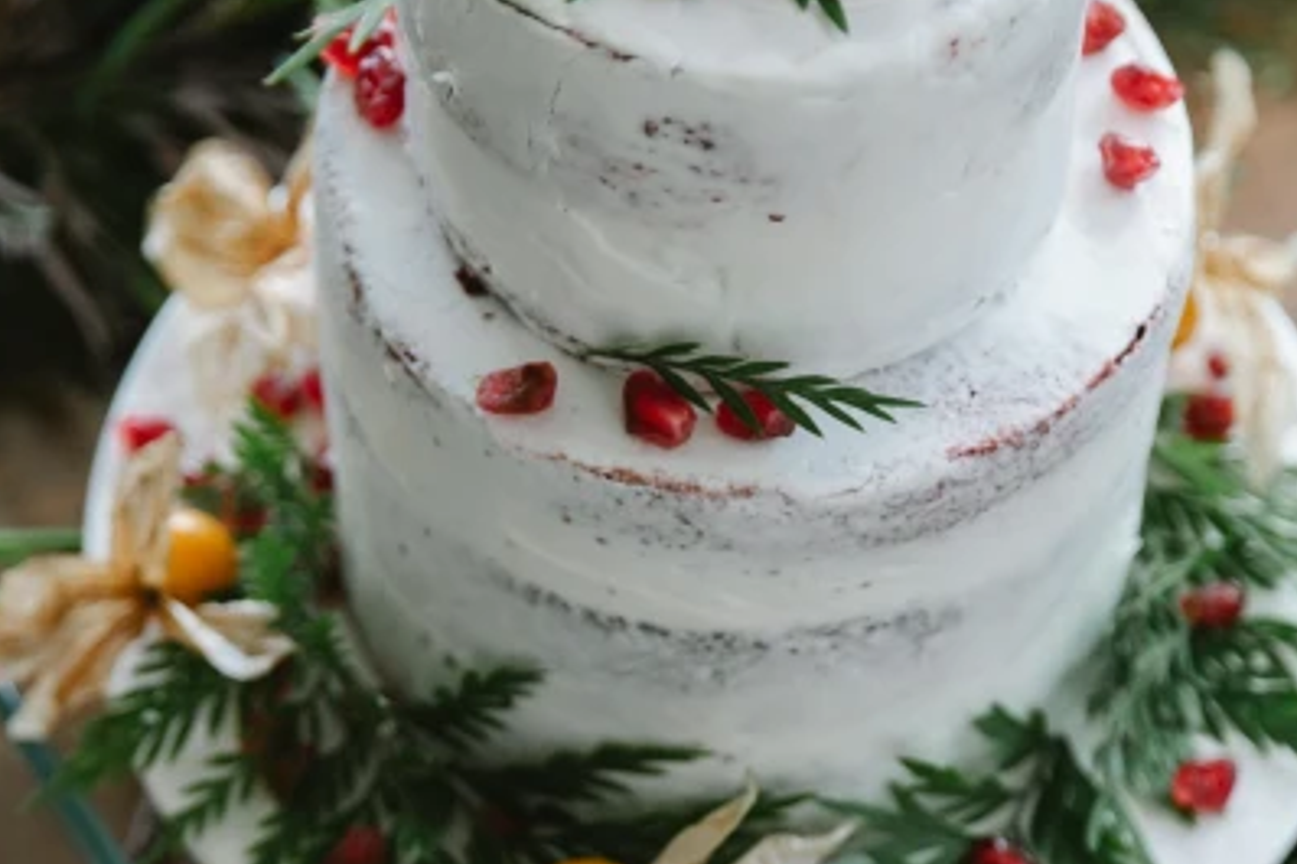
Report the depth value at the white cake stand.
0.789m
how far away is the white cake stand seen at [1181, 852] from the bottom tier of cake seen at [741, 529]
0.130m
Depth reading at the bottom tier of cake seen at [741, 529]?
0.700m
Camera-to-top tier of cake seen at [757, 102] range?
0.655m
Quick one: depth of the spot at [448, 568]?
0.742m
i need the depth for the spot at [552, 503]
0.709m
